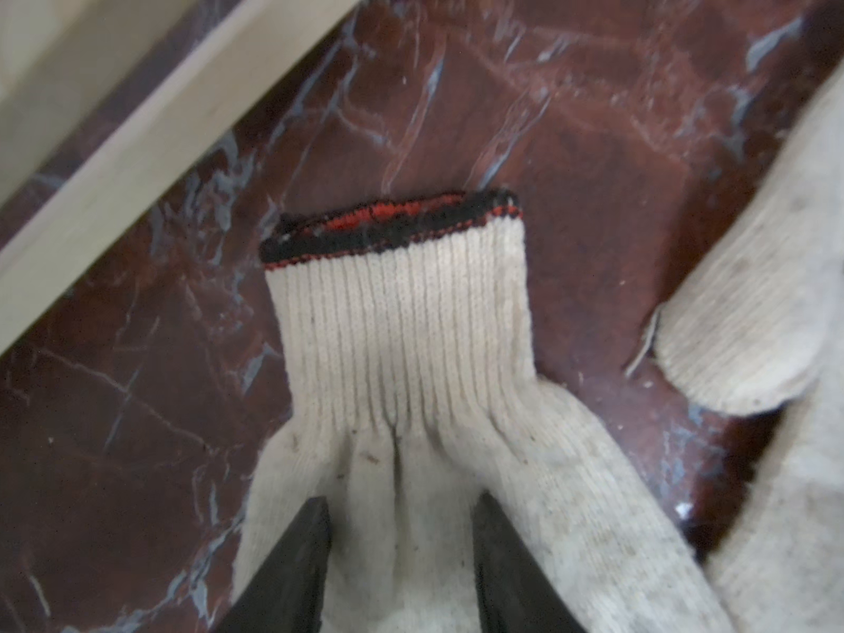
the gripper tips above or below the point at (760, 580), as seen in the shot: above
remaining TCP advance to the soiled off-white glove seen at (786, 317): 0.7 centimeters
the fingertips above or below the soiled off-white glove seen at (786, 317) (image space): below
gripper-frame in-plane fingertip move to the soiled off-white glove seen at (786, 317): 8.5 centimeters to the right and 5.2 centimeters up
